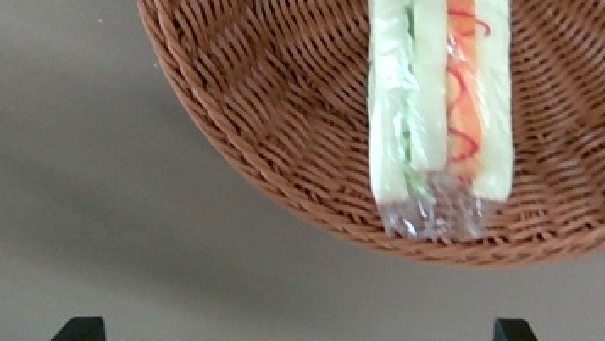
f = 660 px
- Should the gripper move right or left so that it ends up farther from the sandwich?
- Left
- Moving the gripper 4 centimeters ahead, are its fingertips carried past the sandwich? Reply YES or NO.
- NO
